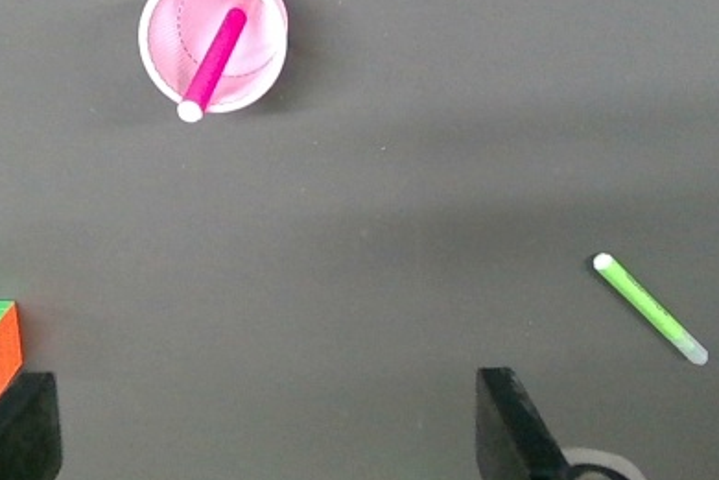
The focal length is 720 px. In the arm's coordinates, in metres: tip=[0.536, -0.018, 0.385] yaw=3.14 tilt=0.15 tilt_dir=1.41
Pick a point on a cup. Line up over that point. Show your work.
Cup: pixel (253, 23)
Where the gripper would land: (313, 106)
Offset right in the picture: about -0.042 m
Offset up in the picture: about 0.065 m
Picture right, in the arm's axes = (cos(yaw), sin(yaw)) = (cos(3.14), sin(3.14)) = (-1.000, 0.002)
Picture up, in the arm's axes = (-sin(yaw), cos(yaw)) = (-0.002, -1.000)
Move = offset right * picture right + offset up * picture up = -0.042 * (-1.000, 0.002) + 0.065 * (-0.002, -1.000) = (0.042, -0.065) m
Goal = tip + move = (0.536, -0.018) + (0.042, -0.065) = (0.578, -0.083) m
Distance to move = sqrt(0.042^2 + (-0.065)^2) = 0.077 m
Lined up to begin with (within 0.02 m)? 0.077 >= 0.02, so no
